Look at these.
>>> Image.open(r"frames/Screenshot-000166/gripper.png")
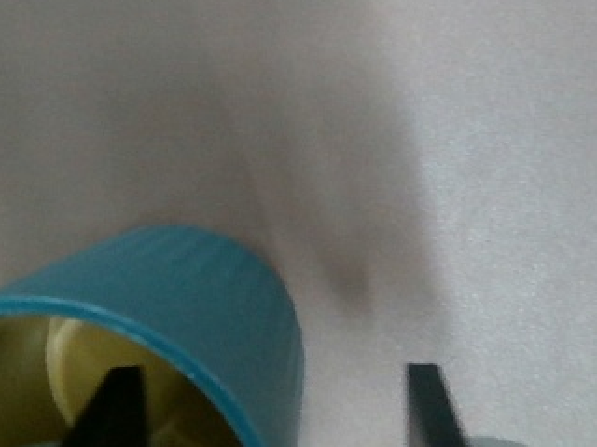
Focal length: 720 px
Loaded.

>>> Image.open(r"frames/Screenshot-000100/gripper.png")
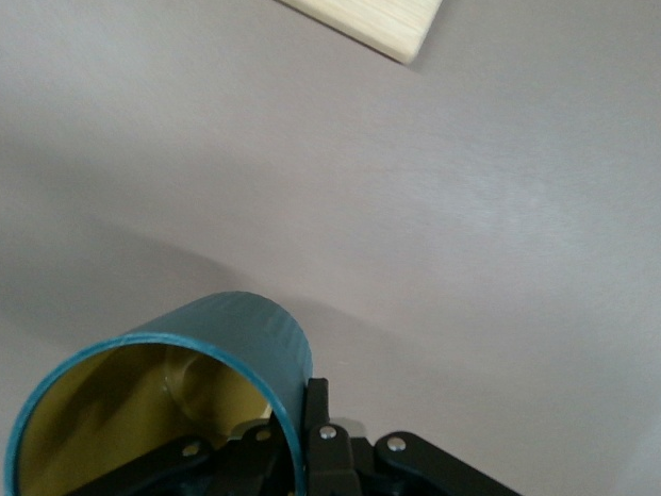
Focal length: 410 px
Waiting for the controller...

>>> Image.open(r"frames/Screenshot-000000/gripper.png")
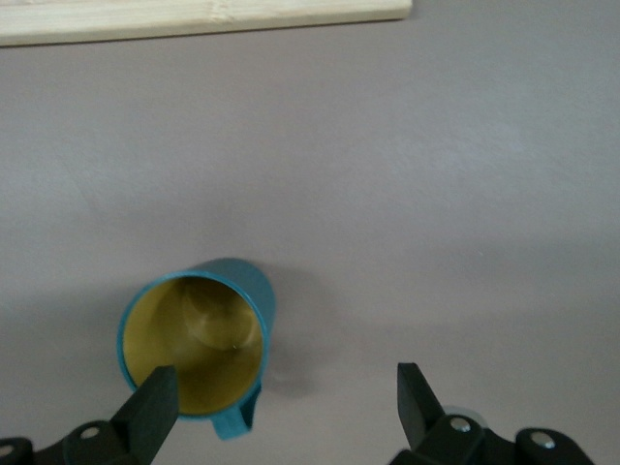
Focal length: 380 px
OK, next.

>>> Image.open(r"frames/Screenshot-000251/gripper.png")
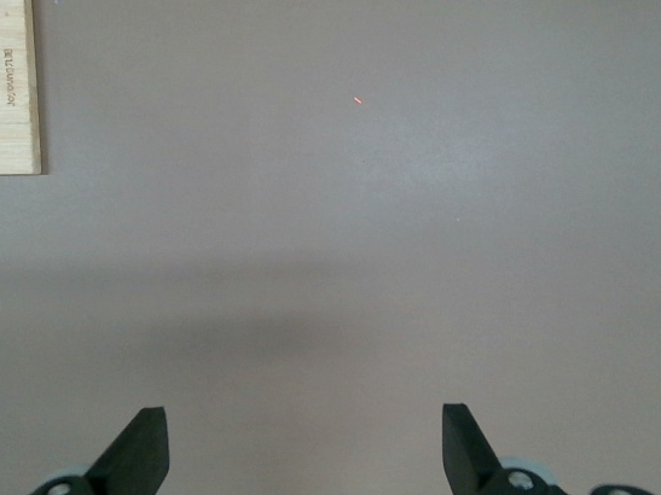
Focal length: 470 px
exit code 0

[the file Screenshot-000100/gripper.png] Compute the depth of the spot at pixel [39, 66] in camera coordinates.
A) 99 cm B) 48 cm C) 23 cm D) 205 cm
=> C
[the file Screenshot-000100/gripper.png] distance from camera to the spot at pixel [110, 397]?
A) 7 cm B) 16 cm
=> B
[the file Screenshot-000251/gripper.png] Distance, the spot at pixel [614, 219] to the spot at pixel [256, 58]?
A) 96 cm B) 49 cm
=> B
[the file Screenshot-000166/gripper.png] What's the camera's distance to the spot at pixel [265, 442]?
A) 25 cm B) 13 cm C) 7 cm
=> B
